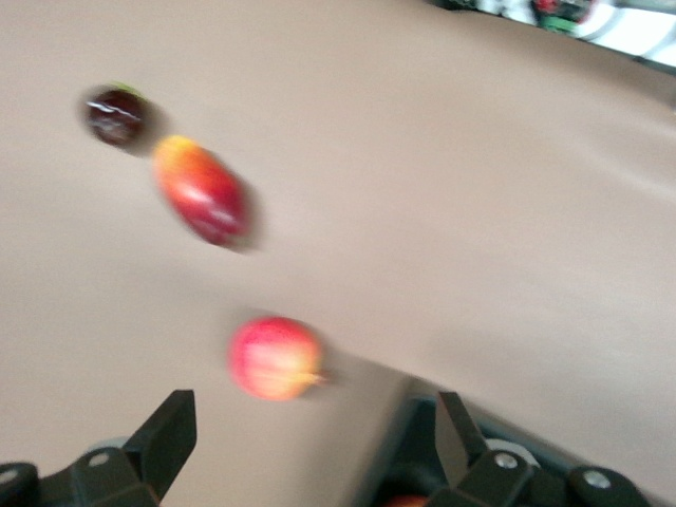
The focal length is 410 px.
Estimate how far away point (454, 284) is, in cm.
41.3
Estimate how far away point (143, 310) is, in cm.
44.6
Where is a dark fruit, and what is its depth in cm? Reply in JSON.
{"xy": [116, 113], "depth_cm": 40.8}
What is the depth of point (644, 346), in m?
0.39
